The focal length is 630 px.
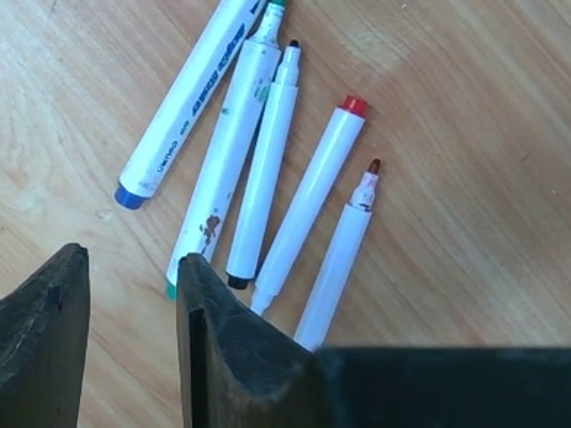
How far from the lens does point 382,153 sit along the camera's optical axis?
216 millimetres

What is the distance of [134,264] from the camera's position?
22.4cm

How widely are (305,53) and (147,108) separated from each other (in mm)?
56

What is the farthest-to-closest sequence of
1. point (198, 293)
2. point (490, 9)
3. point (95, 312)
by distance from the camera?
1. point (95, 312)
2. point (490, 9)
3. point (198, 293)

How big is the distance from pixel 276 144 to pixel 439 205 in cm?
5.8

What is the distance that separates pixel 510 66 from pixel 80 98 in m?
0.140

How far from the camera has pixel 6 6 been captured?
0.204m

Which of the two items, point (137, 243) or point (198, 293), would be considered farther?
point (137, 243)

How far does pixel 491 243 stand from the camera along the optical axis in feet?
0.730

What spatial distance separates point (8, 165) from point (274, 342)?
0.164 m

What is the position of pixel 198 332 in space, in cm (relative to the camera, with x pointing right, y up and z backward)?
(-1.3, -1.8, -9.4)

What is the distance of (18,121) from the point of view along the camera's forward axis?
213mm

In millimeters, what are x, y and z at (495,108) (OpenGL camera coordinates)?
(65, 34, -213)

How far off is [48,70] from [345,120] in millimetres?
104

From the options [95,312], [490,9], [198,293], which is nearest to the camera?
[198,293]

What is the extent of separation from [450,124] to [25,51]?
14.6cm

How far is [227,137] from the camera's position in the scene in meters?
0.205

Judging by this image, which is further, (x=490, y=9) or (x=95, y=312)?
(x=95, y=312)

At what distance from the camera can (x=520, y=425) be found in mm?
35

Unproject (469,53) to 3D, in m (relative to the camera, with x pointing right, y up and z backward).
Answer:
(0.056, 0.051, -0.209)

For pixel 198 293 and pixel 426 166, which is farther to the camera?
pixel 426 166

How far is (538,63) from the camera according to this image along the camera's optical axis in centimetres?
21.0

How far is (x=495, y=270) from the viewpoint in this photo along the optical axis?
0.224 metres
